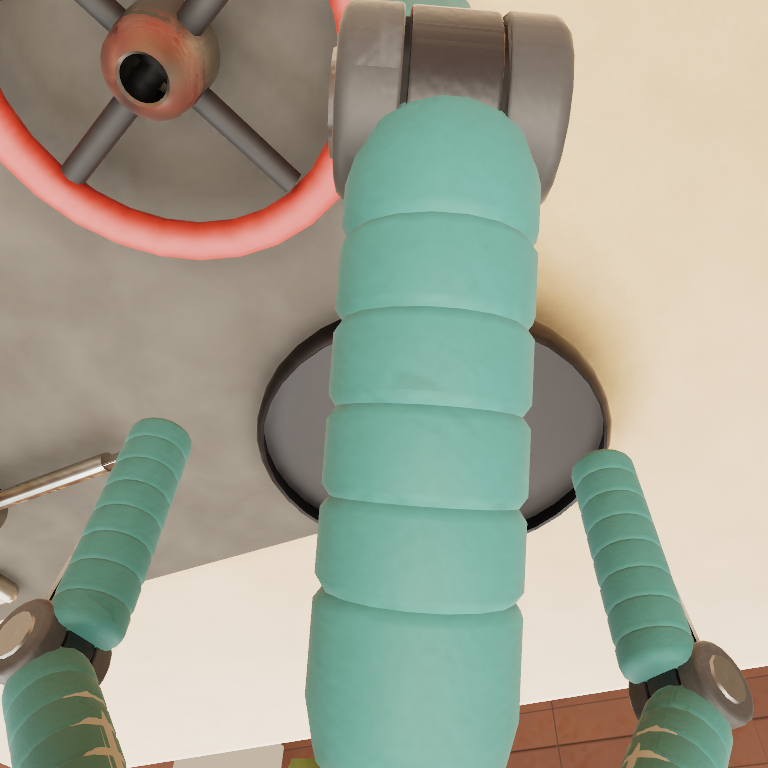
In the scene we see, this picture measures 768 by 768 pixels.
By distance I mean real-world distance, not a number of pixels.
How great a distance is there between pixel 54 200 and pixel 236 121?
8.2cm

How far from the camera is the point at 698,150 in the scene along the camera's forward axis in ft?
0.936

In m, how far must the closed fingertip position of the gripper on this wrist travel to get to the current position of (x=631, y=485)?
0.058

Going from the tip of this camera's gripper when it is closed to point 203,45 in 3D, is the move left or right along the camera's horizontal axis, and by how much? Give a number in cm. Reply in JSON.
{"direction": "left", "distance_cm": 6.4}

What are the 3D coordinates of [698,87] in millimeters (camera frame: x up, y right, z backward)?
(121, 129, -268)

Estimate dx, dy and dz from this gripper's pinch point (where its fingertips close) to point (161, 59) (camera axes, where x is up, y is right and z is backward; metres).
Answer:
(0.099, -0.074, -0.082)

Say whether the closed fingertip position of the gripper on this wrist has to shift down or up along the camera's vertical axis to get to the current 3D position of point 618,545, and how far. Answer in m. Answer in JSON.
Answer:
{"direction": "down", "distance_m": 0.038}

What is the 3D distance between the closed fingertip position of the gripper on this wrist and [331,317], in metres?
0.207

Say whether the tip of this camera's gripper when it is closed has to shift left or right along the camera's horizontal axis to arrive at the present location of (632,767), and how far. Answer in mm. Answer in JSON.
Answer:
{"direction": "right", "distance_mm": 35}

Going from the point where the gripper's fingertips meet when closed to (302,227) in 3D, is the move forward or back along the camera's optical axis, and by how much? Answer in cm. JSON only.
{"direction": "forward", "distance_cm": 13.7}

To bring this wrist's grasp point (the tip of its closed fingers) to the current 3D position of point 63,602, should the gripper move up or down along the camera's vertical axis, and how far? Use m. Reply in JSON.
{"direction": "down", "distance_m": 0.044}

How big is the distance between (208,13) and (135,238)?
9.4cm

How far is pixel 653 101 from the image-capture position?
27.2 cm

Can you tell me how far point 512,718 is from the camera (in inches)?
1.56

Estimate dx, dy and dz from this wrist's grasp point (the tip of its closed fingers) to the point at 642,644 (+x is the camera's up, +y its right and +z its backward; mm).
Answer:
(-52, 43, 16)

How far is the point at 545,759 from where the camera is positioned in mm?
2167

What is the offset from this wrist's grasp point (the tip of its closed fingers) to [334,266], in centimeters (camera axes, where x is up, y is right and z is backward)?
(5.0, -2.6, -18.2)

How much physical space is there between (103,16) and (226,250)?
0.091 meters

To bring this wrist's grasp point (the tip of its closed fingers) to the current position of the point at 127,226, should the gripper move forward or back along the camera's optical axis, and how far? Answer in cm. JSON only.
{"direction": "forward", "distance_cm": 13.9}

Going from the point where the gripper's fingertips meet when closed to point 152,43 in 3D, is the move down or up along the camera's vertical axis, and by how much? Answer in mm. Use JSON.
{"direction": "up", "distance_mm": 103}
